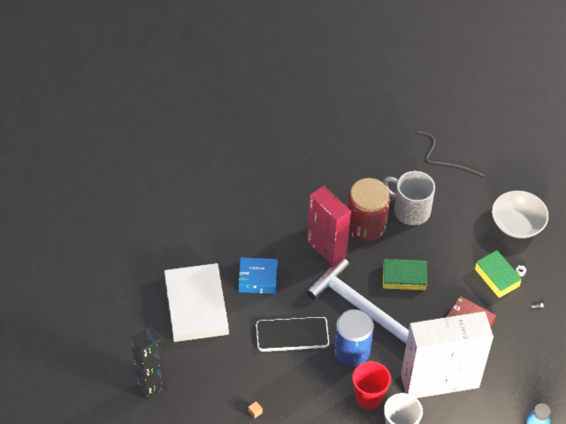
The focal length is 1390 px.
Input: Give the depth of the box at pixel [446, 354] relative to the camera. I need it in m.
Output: Maybe 2.68 metres.
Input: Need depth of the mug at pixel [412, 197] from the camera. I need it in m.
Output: About 3.09 metres from the camera.
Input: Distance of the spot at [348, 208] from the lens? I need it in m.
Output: Roughly 2.97 metres from the viewpoint.
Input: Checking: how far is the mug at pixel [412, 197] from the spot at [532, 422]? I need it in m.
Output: 0.63 metres or so.
